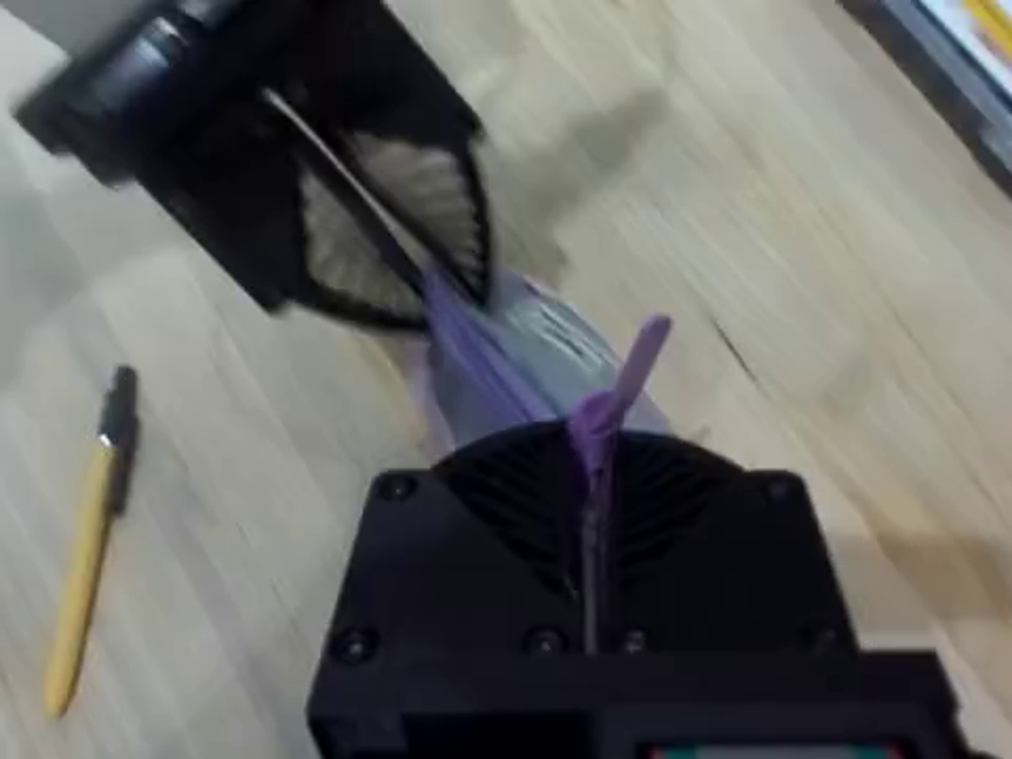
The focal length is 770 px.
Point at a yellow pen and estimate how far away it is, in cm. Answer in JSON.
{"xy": [117, 439], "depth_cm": 34.2}
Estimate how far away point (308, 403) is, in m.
0.34
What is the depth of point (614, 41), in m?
0.36
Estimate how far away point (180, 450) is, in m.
0.34
